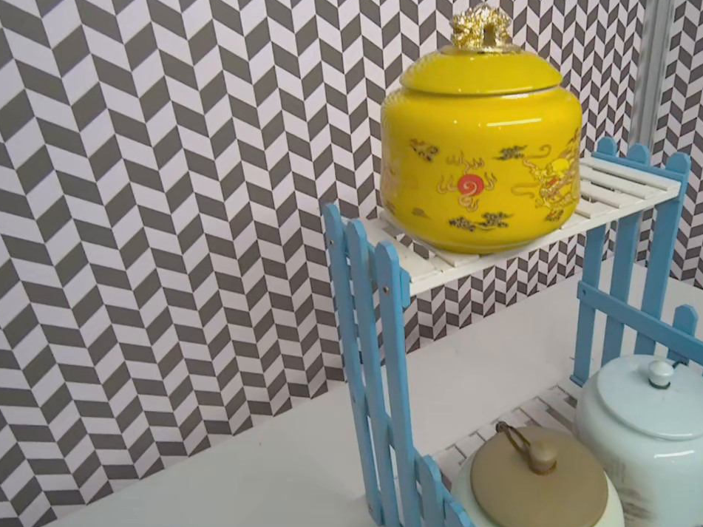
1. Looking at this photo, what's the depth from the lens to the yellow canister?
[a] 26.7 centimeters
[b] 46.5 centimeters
[a] 26.7 centimeters
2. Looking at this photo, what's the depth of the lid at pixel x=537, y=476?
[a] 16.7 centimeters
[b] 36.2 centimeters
[b] 36.2 centimeters
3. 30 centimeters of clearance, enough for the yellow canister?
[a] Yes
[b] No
[a] Yes
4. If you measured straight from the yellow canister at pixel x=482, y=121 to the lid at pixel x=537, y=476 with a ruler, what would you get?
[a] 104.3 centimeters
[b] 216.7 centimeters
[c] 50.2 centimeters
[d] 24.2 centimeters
[d] 24.2 centimeters
